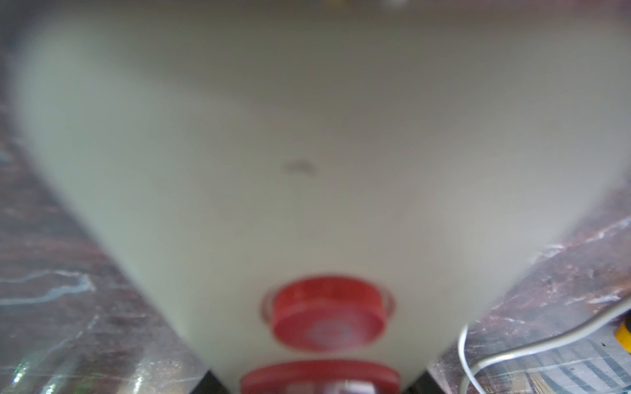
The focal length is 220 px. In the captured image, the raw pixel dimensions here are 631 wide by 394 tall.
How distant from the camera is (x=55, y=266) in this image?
0.209 feet

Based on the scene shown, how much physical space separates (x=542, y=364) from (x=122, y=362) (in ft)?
0.926

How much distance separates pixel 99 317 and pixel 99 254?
0.039m

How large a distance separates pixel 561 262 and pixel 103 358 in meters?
0.206

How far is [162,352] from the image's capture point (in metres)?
0.104

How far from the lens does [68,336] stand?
0.292 ft

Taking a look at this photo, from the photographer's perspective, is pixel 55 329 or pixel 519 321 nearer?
pixel 55 329

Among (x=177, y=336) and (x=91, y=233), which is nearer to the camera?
(x=91, y=233)

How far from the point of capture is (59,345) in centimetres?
9.3

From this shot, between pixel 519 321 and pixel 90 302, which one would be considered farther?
pixel 519 321

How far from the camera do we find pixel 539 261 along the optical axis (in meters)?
0.088

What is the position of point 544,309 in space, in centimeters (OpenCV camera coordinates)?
(12.3, 5.7, 11.8)

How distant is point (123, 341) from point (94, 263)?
0.177 feet

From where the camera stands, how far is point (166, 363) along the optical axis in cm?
11.3

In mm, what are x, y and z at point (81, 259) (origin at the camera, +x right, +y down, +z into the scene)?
(-67, 17, 63)

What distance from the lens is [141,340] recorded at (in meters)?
0.095

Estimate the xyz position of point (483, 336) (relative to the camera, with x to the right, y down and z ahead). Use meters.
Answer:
(0.104, 0.081, 0.136)

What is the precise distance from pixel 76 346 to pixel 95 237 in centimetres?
7.6

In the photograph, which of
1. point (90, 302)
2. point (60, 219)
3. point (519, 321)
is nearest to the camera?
point (60, 219)

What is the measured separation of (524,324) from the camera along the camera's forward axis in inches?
5.09

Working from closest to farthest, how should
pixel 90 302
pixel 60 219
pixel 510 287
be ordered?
1. pixel 60 219
2. pixel 90 302
3. pixel 510 287

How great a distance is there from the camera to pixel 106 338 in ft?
0.303

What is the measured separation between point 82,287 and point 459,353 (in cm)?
20.0
